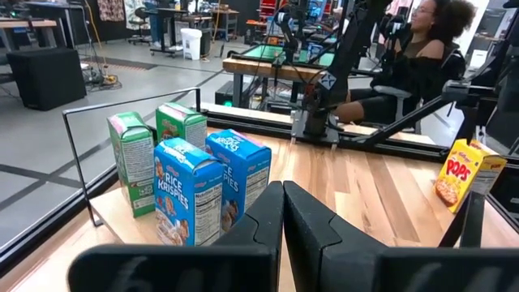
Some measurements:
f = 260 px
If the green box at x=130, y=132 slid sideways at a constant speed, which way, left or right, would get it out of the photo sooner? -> Left.
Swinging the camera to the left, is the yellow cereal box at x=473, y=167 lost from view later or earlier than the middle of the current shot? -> Earlier.
